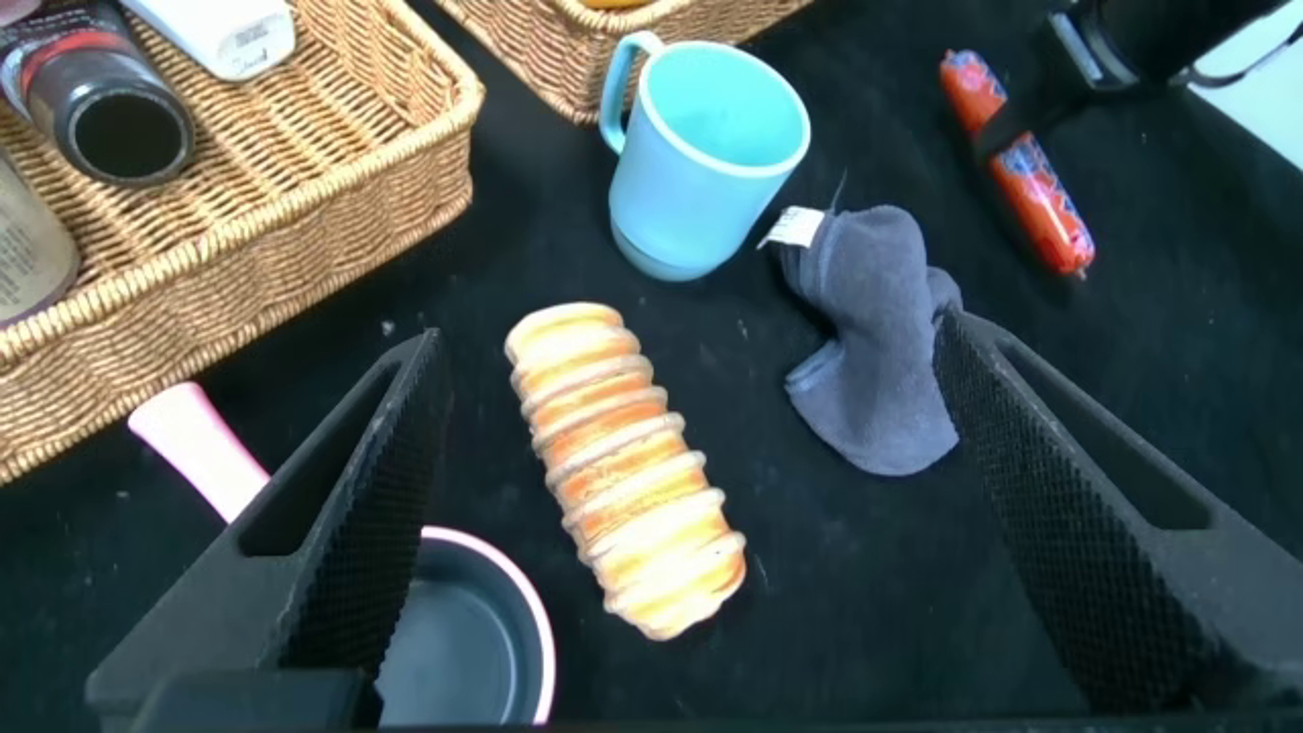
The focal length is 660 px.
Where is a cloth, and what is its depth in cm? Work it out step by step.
Position in the image: (862, 387)
Opposite edges: (863, 211), (883, 473)
Size in the image = √((883 - 863)² + (473 - 211)²) = 263 px
True size ≈ 13.7 cm
Depth = focal length · true size / size in the image = 660 · 13.7 / 263 = 34.4 cm
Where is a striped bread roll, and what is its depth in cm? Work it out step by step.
Position in the image: (644, 522)
Opposite edges: (540, 312), (702, 620)
Size in the image = √((702 - 540)² + (620 - 312)²) = 348 px
True size ≈ 14.1 cm
Depth = focal length · true size / size in the image = 660 · 14.1 / 348 = 26.7 cm
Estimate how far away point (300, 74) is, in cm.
34.4
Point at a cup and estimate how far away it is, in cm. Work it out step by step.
Position in the image: (695, 186)
Opposite edges: (677, 280), (719, 45)
Size in the image = √((719 - 677)² + (280 - 45)²) = 239 px
True size ≈ 11.3 cm
Depth = focal length · true size / size in the image = 660 · 11.3 / 239 = 31.2 cm
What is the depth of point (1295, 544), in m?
0.383
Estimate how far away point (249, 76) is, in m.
0.331
